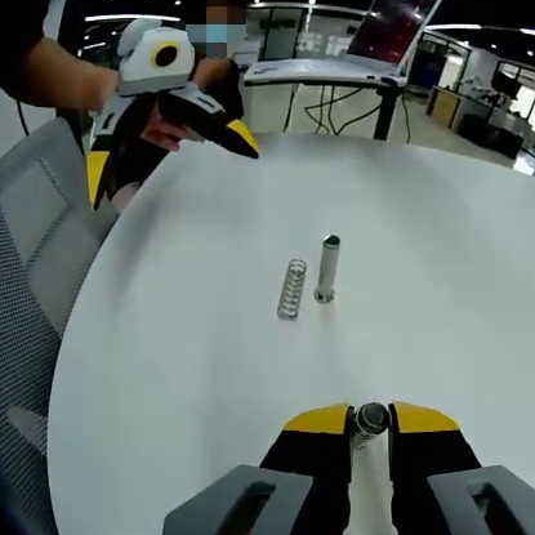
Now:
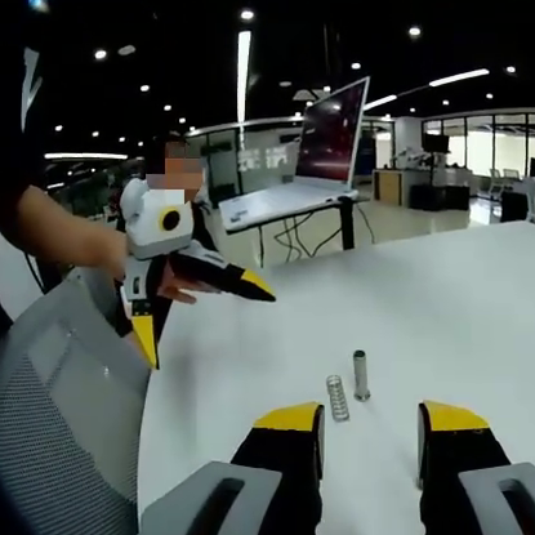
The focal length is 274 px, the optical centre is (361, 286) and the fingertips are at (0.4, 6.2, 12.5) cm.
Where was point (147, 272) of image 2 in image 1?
[126, 109]
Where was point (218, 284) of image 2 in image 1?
[203, 131]
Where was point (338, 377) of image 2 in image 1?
[303, 263]
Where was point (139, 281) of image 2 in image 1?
[113, 117]
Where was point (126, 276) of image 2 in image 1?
[103, 112]
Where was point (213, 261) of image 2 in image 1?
[203, 105]
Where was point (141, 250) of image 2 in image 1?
[126, 86]
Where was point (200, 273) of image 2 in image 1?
[187, 118]
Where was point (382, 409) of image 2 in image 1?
[343, 320]
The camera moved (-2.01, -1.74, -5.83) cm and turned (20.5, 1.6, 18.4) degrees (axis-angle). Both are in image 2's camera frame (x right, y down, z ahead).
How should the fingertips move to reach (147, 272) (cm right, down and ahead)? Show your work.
Same point in image 1: (126, 109)
Lens distortion: too large to triangulate
Depth ≈ 21.3 cm
Right of the camera ≈ -21.5 cm
Down from the camera ≈ -1.4 cm
From the fingertips = (right, down, depth) - fingertips = (-21.5, -1.4, 21.3) - (0.4, 6.2, 12.5) = (-21.9, -7.6, 8.8) cm
Would the fingertips close on that exact spot? no
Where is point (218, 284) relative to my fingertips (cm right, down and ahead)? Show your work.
Same point in image 1: (203, 131)
Lens distortion: too large to triangulate
Depth ≈ 28.2 cm
Right of the camera ≈ -16.3 cm
Down from the camera ≈ -0.3 cm
From the fingertips = (right, down, depth) - fingertips = (-16.3, -0.3, 28.2) - (0.4, 6.2, 12.5) = (-16.7, -6.5, 15.7) cm
Would the fingertips close on that exact spot? no
